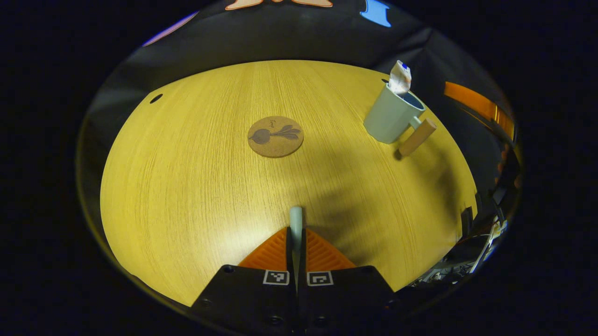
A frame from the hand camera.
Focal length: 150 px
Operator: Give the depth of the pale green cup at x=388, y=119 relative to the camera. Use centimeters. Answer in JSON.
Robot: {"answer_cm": 18.9}
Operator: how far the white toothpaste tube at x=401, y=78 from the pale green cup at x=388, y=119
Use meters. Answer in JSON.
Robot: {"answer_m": 0.088}
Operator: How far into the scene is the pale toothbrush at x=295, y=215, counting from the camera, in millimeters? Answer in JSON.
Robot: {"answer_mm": 146}
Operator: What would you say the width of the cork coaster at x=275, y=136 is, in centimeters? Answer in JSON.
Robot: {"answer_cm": 8.0}
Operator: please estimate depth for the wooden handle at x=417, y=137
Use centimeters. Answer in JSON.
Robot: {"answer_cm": 15.9}
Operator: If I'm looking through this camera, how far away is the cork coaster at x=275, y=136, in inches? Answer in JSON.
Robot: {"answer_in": 7.9}
